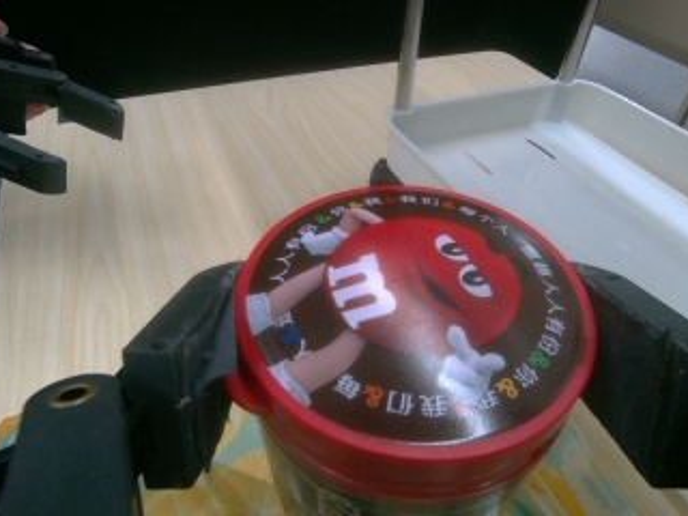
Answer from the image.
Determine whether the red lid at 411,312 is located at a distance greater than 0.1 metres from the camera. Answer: No
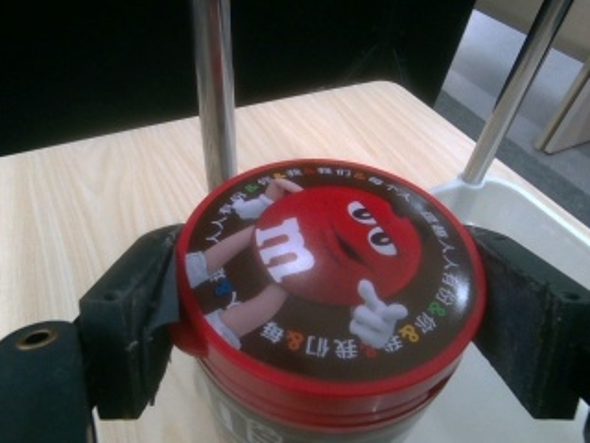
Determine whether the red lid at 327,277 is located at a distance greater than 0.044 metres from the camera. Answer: Yes
